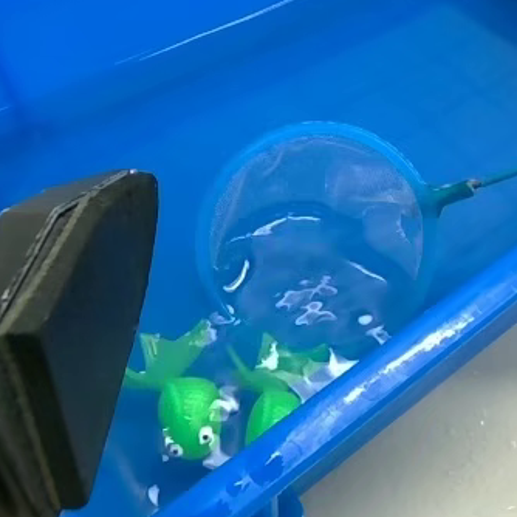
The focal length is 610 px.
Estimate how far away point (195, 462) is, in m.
0.173
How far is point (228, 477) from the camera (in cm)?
11.9
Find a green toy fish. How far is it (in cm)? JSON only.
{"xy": [189, 406], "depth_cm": 16.8}
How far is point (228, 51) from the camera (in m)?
0.280
